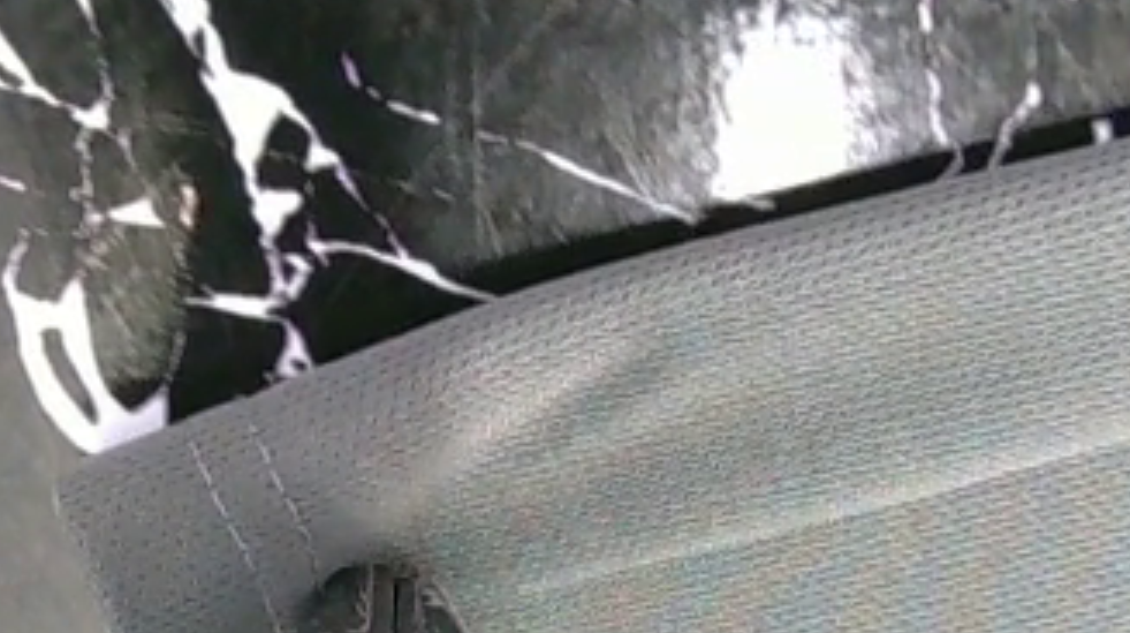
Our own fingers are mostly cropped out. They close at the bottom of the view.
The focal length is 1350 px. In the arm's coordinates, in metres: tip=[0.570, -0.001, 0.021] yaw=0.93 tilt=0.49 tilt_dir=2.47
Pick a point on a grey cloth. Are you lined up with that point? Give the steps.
Grey cloth: at (1055, 503)
Where the gripper would land: (395, 595)
Gap right in the image ~ 0.072 m
Gap up in the image ~ 0.012 m
Image right, in the arm's axes = (cos(yaw), sin(yaw)) = (cos(0.93), sin(0.93)) = (0.598, 0.802)
Image up, in the arm's axes = (-sin(yaw), cos(yaw)) = (-0.802, 0.598)
Move = gap right * image right + gap up * image up = 0.072 * (0.598, 0.802) + 0.012 * (-0.802, 0.598) = (0.033, 0.065) m
Goal = tip + move = (0.570, -0.001) + (0.033, 0.065) = (0.603, 0.064) m
Length of the move = sqrt(0.033**2 + 0.065**2) = 0.073 m
Lined up (within 0.02 m)? 0.073 >= 0.02, so no
